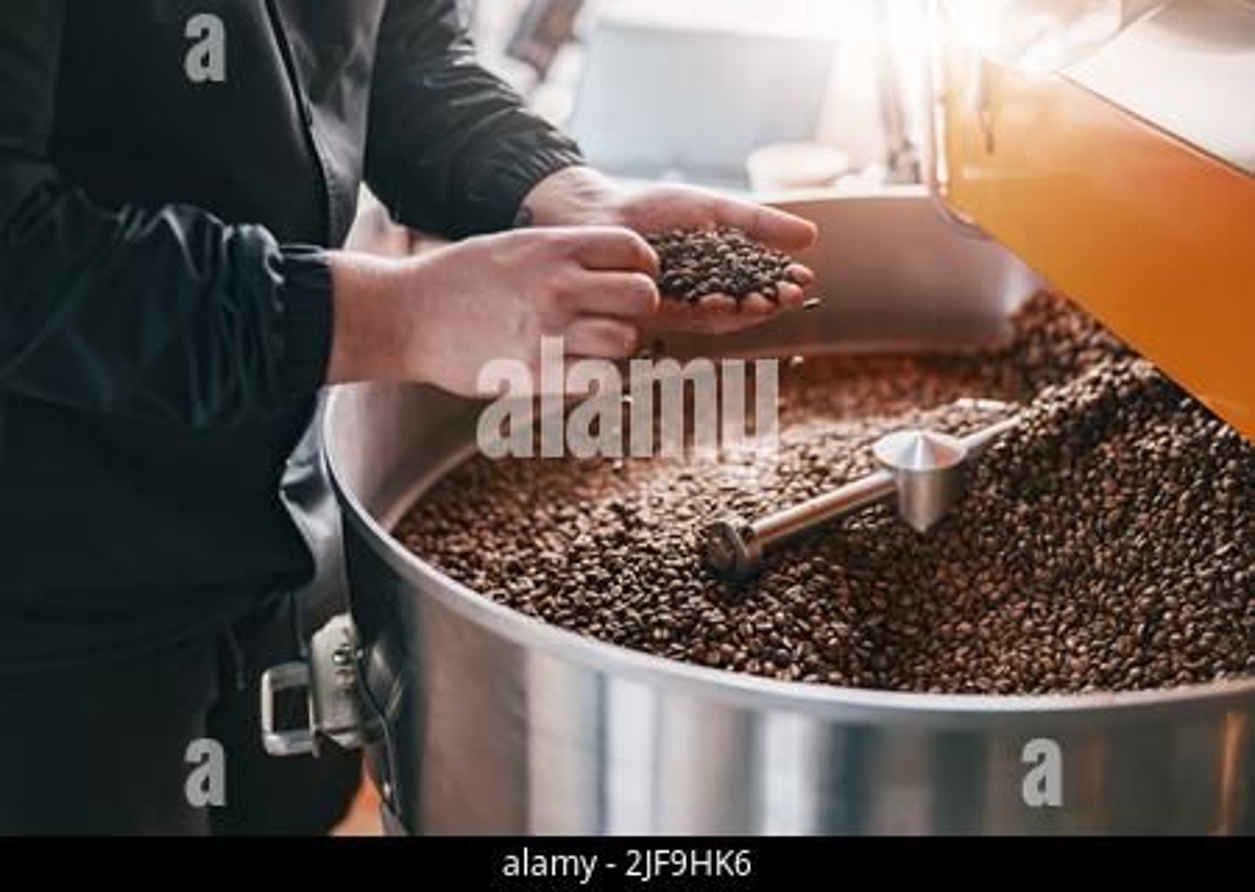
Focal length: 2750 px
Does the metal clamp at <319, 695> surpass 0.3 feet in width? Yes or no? no
